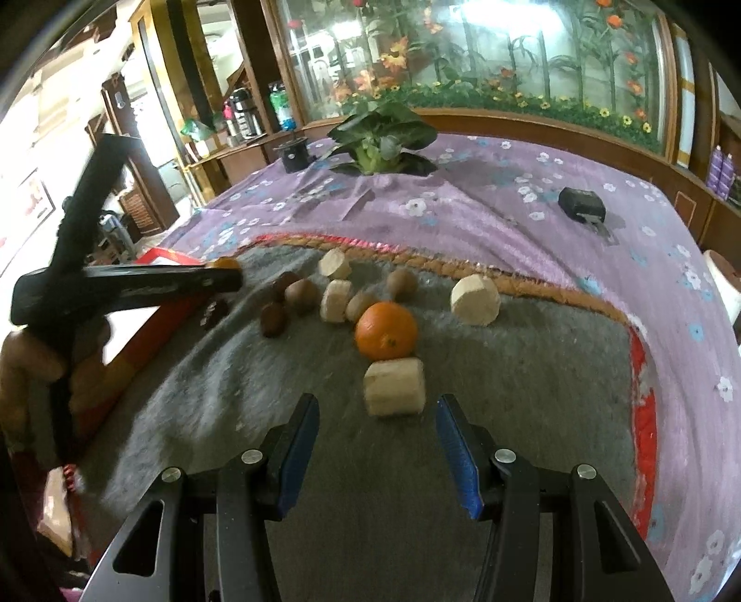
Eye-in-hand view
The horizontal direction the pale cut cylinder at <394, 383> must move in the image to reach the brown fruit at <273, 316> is left.
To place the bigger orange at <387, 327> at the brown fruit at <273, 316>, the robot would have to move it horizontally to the left in the image.
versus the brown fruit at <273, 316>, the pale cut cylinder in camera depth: closer
